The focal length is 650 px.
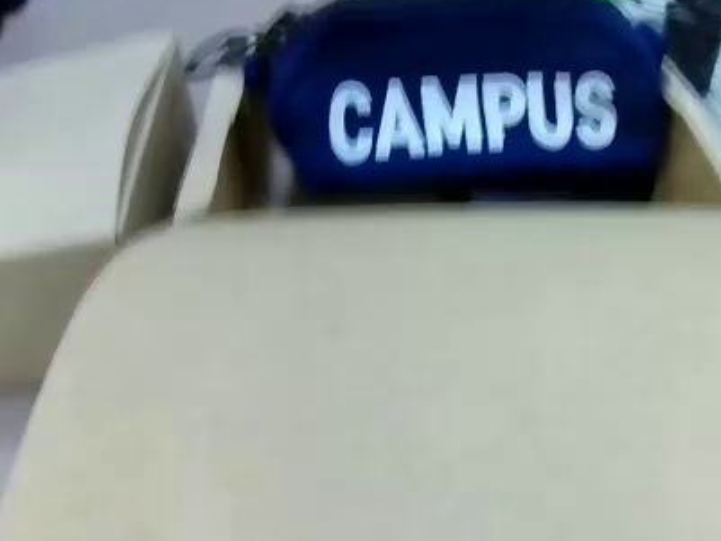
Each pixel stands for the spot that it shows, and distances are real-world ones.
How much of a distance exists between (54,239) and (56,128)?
0.082 meters

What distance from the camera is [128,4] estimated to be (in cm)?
64.1

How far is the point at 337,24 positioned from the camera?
30.7 cm

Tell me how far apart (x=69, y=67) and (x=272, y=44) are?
0.410ft

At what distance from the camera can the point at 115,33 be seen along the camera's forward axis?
0.587 meters

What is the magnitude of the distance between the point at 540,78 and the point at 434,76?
5.3 cm

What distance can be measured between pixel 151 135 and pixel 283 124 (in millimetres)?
66

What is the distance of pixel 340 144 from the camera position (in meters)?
0.326

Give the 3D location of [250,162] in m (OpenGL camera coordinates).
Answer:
(-0.062, 0.061, -0.362)

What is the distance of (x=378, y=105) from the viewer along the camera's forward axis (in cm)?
32.2

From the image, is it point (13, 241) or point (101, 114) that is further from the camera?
point (101, 114)

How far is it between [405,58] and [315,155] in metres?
0.067

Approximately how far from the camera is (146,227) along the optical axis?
283 millimetres

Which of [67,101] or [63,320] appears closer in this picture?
[63,320]

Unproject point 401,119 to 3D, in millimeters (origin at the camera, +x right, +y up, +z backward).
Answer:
(21, 77, -324)

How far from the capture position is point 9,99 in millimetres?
325

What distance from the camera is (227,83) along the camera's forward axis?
0.331 meters

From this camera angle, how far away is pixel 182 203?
0.865 feet

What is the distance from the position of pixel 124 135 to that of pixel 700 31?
684 millimetres

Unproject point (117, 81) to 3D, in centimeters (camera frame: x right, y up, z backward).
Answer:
(-12.9, 10.2, -32.2)

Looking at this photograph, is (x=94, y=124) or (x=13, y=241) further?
(x=94, y=124)
